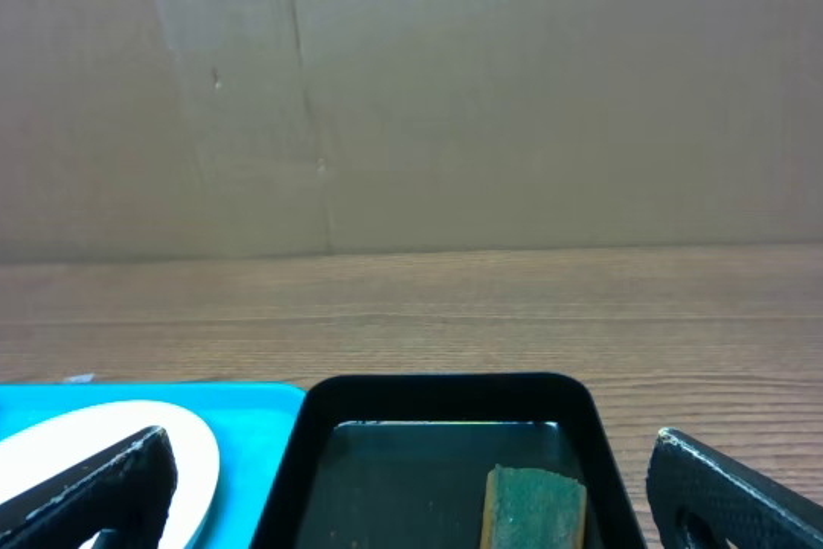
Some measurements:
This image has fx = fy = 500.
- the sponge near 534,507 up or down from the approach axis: down
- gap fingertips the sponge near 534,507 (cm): 19.8
